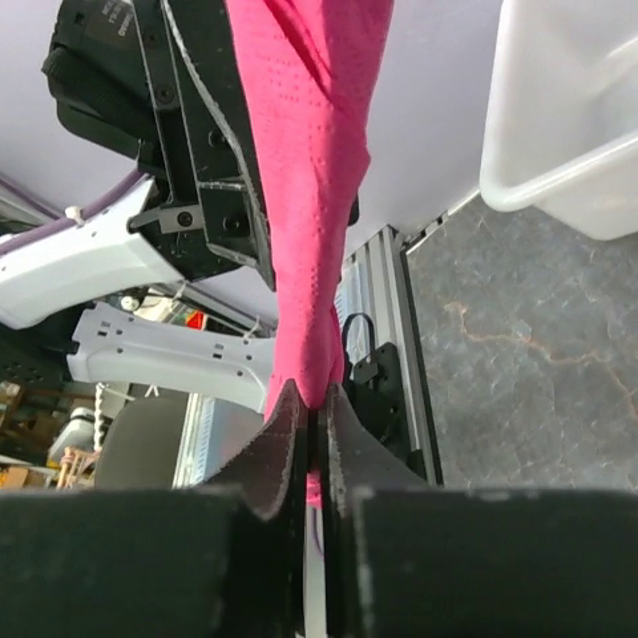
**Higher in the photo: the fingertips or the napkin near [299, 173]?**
the napkin near [299, 173]

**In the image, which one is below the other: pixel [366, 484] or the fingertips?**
pixel [366, 484]

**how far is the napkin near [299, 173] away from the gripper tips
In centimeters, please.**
7.6

